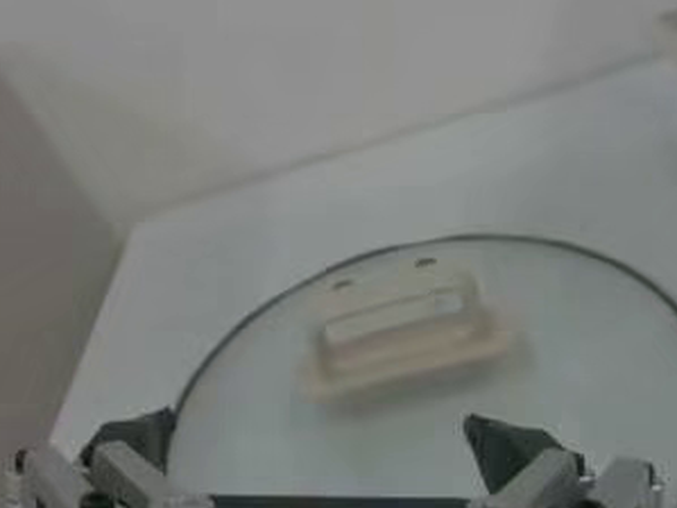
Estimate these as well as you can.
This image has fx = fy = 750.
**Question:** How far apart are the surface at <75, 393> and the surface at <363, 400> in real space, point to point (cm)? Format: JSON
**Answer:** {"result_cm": 20.5}

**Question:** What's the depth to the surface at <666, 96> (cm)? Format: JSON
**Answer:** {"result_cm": 58.9}

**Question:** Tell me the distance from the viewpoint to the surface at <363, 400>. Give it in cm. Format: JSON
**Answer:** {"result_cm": 40.0}

